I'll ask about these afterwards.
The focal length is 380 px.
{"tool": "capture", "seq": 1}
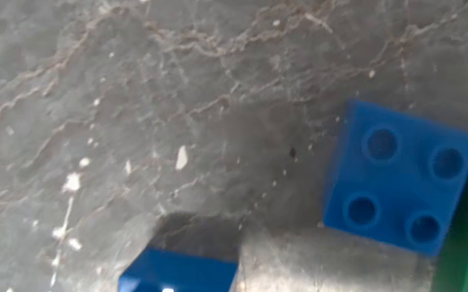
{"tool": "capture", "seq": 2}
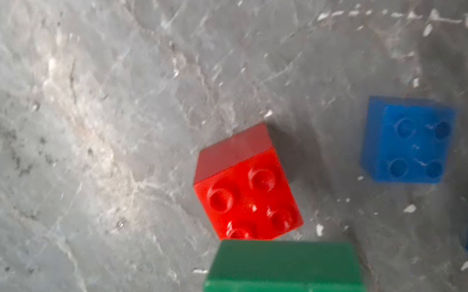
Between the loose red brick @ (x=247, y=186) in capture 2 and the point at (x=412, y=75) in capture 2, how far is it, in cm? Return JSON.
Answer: {"estimate_cm": 9.1}
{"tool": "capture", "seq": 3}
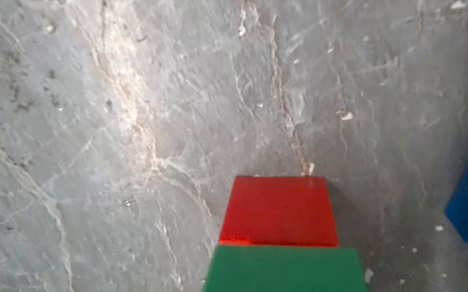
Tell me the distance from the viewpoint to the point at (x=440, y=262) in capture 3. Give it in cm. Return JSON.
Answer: {"estimate_cm": 13.4}
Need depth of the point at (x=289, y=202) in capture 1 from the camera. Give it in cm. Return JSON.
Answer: {"estimate_cm": 11.8}
